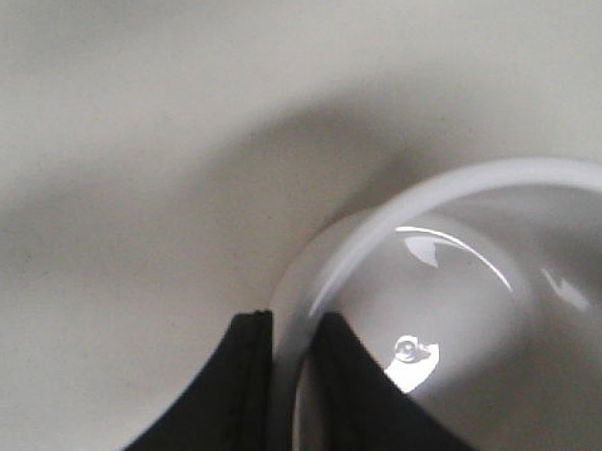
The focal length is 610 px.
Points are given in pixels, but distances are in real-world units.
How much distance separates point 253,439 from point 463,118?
135mm

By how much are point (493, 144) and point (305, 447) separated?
0.119m

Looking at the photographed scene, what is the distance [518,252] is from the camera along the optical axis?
16.6 centimetres

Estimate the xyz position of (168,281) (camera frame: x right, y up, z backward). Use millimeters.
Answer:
(-38, -16, -174)

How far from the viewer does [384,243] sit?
17.4cm

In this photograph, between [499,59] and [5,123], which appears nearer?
[5,123]

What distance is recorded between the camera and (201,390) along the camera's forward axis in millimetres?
89

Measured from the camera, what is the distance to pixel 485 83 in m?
0.191

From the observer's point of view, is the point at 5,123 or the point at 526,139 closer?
the point at 5,123

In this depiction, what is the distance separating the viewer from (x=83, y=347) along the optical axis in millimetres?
170

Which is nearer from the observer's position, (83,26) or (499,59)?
(83,26)

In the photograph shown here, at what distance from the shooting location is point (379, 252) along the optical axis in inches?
6.84

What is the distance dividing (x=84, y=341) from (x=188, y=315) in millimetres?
29

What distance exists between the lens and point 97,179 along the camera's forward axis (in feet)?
0.559

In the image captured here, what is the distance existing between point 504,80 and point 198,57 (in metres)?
0.094

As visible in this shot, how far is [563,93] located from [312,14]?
83mm

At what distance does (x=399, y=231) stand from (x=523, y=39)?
0.248ft

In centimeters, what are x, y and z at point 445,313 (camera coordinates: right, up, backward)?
(4.2, -2.5, -17.8)

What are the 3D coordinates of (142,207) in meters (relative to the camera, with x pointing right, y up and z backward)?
(-0.045, 0.005, -0.173)

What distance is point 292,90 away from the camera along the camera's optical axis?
0.180 meters

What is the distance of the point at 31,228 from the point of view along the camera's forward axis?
0.549 feet
